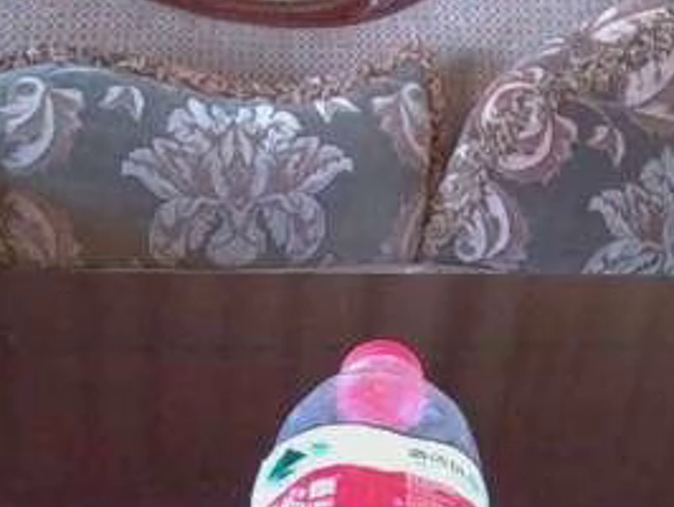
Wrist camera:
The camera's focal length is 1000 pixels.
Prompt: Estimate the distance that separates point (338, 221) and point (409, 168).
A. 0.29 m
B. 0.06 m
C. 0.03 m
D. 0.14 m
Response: D

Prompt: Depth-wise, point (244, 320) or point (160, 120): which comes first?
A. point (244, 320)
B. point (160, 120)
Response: A

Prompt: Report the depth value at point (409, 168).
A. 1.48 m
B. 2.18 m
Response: A

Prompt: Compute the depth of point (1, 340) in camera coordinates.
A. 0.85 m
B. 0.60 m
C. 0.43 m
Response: C

